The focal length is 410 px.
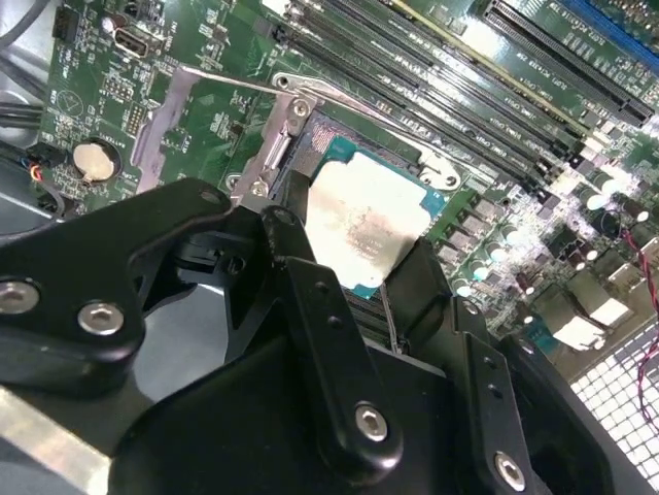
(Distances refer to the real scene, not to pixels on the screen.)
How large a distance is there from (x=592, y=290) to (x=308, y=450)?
0.701 ft

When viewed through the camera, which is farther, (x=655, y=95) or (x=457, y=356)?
(x=655, y=95)

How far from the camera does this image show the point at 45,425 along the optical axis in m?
0.054

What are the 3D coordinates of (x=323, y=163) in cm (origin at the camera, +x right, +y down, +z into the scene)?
(-0.1, -2.7, 13.3)

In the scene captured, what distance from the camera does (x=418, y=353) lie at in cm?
11.7

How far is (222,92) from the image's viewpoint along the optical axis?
188 millimetres

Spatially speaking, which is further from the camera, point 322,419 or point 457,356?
point 457,356

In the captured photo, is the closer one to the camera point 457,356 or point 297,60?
point 457,356

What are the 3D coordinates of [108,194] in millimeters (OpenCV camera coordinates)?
(-118, -27, 218)

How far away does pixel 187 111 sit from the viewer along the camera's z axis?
0.634ft

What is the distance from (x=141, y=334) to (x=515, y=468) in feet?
0.213

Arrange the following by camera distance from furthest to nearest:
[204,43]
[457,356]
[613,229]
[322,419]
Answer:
1. [613,229]
2. [204,43]
3. [457,356]
4. [322,419]

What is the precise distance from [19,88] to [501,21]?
0.233m

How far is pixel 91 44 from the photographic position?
0.180 m

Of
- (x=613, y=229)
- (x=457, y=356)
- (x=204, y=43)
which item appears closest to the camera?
(x=457, y=356)

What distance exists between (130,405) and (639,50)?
0.217 m

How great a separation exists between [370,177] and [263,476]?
0.324ft

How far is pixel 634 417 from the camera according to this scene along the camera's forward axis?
0.191m

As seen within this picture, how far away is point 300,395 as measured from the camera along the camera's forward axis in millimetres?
70

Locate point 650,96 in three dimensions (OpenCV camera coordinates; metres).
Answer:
(0.145, -0.067, 0.181)

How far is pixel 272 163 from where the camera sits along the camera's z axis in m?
0.197

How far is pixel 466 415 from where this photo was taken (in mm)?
77

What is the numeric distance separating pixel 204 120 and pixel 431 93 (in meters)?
0.107
